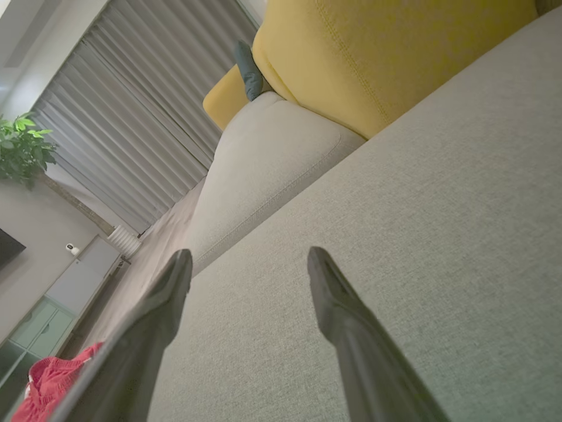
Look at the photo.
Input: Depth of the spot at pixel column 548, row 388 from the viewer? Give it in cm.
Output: approx. 13.1 cm
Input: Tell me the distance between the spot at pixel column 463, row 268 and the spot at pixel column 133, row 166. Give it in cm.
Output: approx. 420.2 cm
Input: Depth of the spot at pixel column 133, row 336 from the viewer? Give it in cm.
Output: approx. 6.5 cm
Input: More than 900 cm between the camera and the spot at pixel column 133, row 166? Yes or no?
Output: no
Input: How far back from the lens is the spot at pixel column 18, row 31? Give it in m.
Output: approx. 2.667 m
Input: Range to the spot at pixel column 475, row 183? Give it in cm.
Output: approx. 23.9 cm
